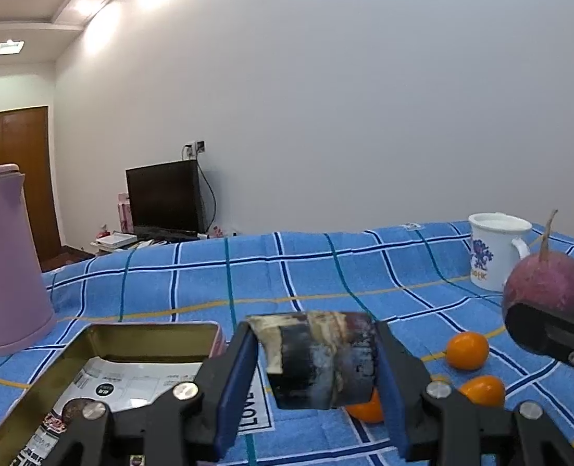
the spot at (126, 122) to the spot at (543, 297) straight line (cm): 274.4
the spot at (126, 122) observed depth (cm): 225.1
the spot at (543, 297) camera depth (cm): 9.9
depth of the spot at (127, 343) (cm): 27.3
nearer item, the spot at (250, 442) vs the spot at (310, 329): spot at (310, 329)
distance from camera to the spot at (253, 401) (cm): 22.7
